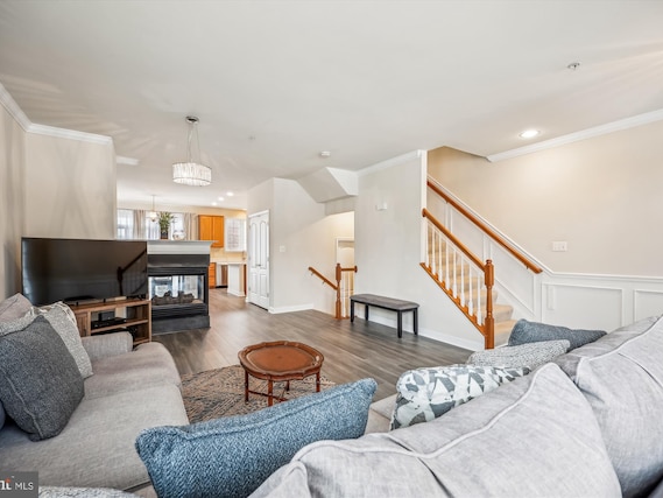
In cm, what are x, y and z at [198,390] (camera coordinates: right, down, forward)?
(-108, 115, 255)

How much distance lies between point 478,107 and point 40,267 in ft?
14.4

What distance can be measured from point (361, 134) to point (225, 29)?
203 cm

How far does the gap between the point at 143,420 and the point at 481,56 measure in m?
2.90

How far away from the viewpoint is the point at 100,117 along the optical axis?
10.3 feet

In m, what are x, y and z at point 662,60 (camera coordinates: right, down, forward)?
(2.39, -1.36, 2.25)

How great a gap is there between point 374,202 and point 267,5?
139 inches

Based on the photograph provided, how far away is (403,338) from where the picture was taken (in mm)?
4072

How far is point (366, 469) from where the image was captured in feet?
1.46

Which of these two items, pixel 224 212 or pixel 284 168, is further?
pixel 224 212

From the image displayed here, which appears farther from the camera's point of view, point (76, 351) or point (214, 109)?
point (214, 109)

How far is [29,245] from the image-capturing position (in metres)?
2.86

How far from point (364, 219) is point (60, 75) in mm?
3999

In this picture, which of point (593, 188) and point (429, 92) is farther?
point (593, 188)

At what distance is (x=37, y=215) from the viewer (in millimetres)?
3361

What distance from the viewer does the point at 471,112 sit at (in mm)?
3062

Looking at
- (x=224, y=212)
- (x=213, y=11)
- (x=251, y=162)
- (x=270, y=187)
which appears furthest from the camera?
(x=224, y=212)

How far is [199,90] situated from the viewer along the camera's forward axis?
8.61 ft

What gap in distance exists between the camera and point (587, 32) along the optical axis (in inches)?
76.4

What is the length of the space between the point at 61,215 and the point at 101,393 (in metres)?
2.90

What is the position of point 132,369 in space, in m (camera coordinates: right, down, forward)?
(-1.22, 0.73, 1.91)

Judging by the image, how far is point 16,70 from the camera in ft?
7.59

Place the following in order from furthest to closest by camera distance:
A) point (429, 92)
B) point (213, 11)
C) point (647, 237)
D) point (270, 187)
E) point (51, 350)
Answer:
point (270, 187) > point (647, 237) > point (429, 92) > point (213, 11) > point (51, 350)
